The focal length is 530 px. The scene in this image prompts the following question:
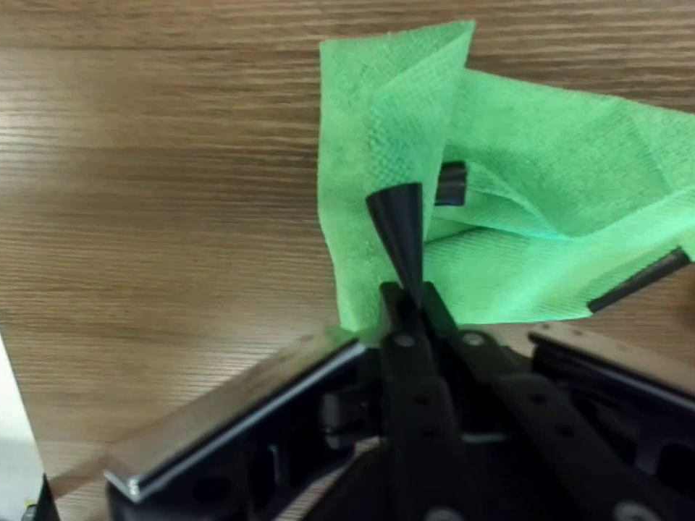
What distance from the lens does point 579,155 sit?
224mm

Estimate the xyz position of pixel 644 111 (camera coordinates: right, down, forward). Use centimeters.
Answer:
(11.8, -6.0, 21.8)

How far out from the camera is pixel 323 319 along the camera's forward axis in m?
0.290

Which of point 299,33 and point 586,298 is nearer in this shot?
point 299,33

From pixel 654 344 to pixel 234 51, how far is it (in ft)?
0.820

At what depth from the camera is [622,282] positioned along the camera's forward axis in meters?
0.248

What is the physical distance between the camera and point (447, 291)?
0.245 metres

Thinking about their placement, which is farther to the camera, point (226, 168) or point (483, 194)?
point (226, 168)

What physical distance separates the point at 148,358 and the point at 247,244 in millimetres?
102

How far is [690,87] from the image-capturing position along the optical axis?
0.739ft

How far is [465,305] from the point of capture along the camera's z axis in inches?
9.71

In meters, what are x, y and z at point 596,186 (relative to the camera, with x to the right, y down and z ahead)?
(0.103, -0.031, 0.224)

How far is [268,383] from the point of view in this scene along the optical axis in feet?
0.356

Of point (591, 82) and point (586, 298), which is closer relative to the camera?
point (591, 82)

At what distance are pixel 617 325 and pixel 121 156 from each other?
0.263 meters

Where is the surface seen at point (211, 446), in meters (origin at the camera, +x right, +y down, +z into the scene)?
(-0.023, 0.032, 0.090)

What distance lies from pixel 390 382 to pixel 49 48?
0.236 metres

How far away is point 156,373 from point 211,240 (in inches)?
3.92

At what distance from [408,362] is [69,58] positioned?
223 millimetres

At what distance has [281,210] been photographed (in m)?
0.265

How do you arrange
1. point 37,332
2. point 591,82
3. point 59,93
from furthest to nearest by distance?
point 37,332 > point 59,93 > point 591,82

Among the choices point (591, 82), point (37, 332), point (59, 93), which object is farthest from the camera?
point (37, 332)

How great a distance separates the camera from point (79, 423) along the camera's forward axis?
1.119ft
